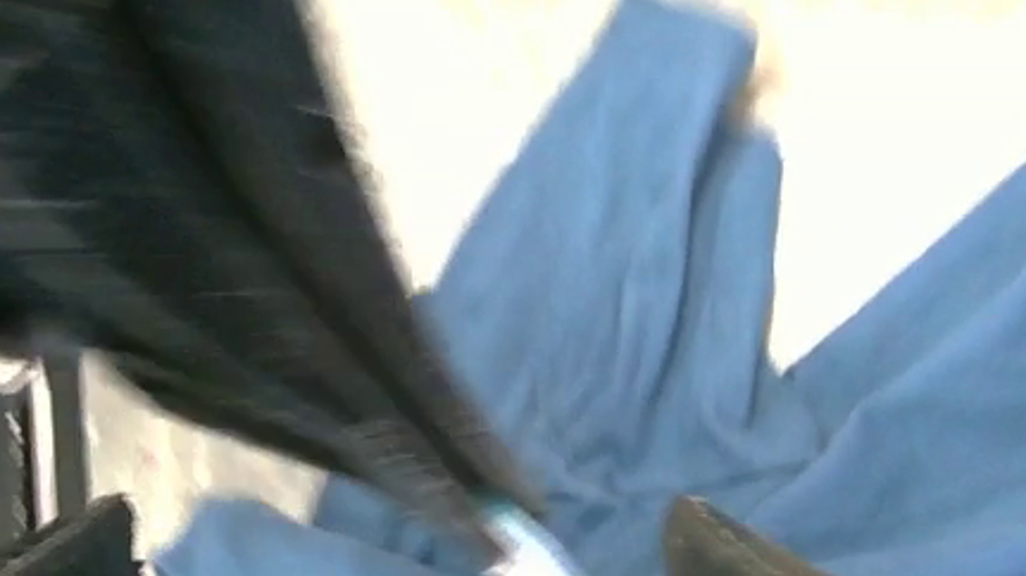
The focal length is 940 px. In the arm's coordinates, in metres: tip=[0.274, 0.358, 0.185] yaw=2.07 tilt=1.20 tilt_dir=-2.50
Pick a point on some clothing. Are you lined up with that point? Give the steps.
Clothing: at (917, 470)
Where the gripper would land if lowered vertically: (427, 534)
Error right in the picture ≈ 0.096 m
Error up in the picture ≈ 0.033 m
Picture right, in the arm's axes = (cos(yaw), sin(yaw)) = (cos(2.07), sin(2.07)) = (-0.479, 0.878)
Picture up, in the arm's axes = (-sin(yaw), cos(yaw)) = (-0.878, -0.479)
Move = error right × picture right + error up × picture up = 0.096 × (-0.479, 0.878) + 0.033 × (-0.878, -0.479) = (-0.075, 0.068) m
New position = tip + move = (0.274, 0.358) + (-0.075, 0.068) = (0.199, 0.426) m
Distance to move = √((-0.075)² + 0.068²) = 0.101 m
Lined up (within 0.02 m)? 0.101 ≥ 0.02, so no
